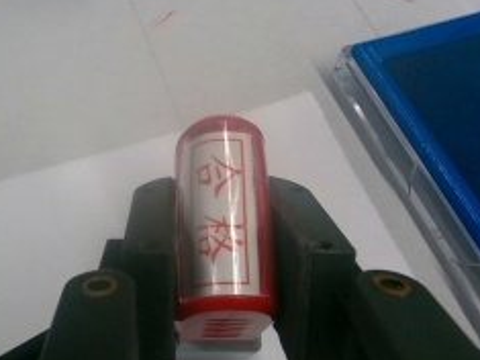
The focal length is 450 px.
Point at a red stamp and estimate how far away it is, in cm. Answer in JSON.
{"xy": [223, 226], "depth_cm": 8.6}
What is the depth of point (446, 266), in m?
0.14
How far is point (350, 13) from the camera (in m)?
0.19
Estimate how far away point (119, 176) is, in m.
0.15
